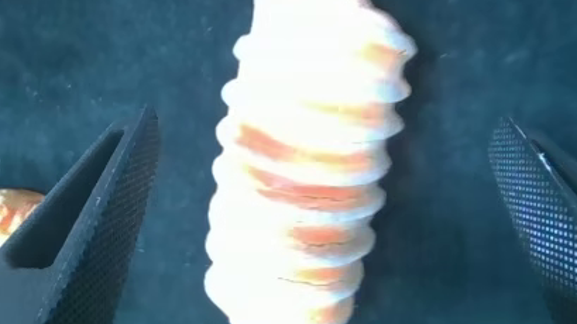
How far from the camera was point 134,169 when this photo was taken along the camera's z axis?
108mm

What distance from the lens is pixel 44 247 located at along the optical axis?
84 millimetres

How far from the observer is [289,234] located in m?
0.16

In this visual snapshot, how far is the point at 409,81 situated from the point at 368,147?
0.04 metres

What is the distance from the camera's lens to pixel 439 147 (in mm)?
176

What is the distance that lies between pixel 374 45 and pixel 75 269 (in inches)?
3.94

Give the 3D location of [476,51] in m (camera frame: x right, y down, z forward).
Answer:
(0.066, -0.039, 0.160)

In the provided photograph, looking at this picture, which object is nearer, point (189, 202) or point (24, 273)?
point (24, 273)

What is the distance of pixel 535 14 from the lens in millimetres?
152

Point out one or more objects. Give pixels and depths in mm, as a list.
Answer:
- roll (309, 216): 154 mm

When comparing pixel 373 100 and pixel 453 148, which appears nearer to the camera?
pixel 373 100

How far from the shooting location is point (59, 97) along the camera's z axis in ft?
0.64

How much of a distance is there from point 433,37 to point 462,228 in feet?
0.26

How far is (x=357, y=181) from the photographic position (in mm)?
153

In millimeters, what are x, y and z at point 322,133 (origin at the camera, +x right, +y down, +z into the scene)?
(11, -9, 146)

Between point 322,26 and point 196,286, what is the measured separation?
0.14m

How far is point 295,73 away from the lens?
0.466 feet

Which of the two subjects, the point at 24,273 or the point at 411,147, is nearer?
the point at 24,273
